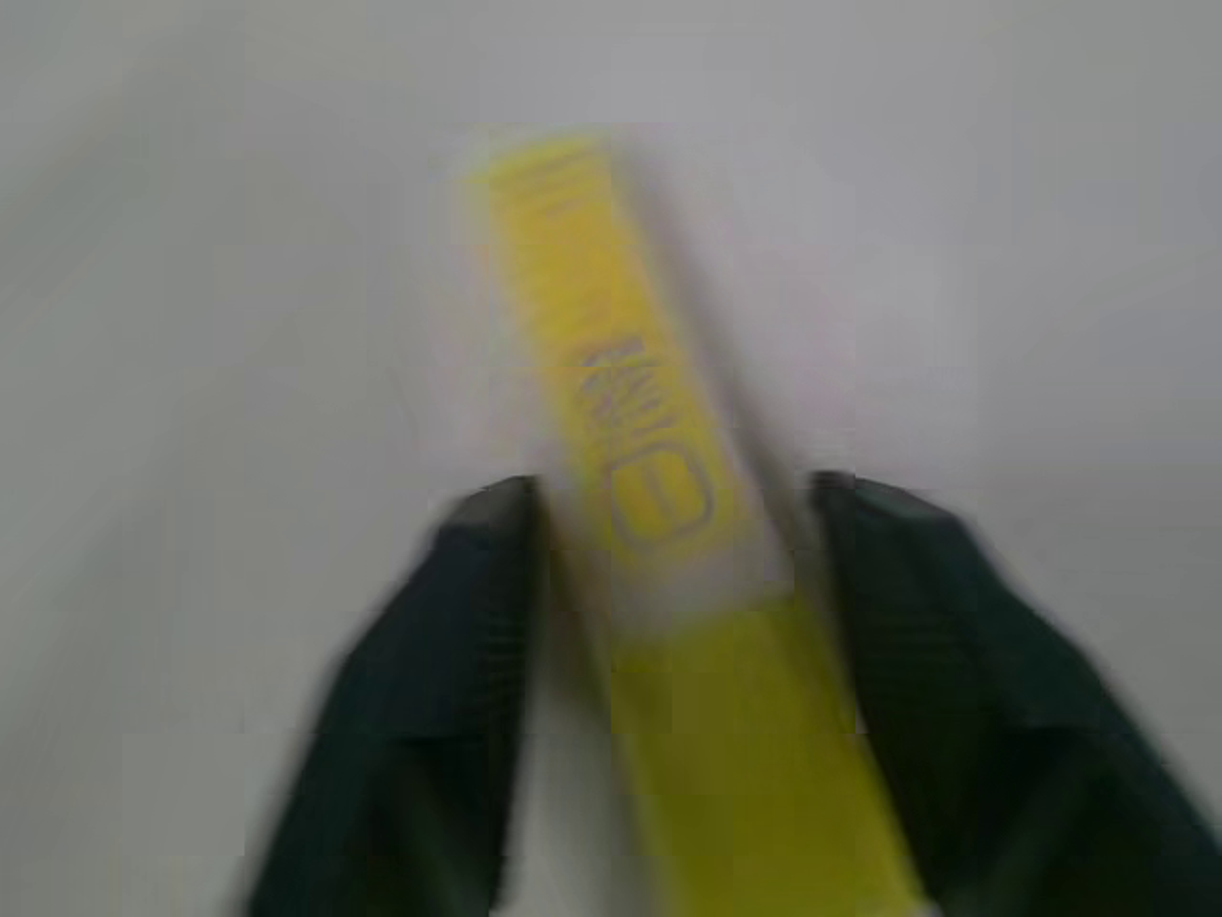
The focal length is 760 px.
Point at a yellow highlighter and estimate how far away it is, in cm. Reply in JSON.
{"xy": [760, 801], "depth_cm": 7.9}
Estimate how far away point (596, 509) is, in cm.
9.4
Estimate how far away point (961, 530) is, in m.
0.07
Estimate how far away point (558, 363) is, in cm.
10.2
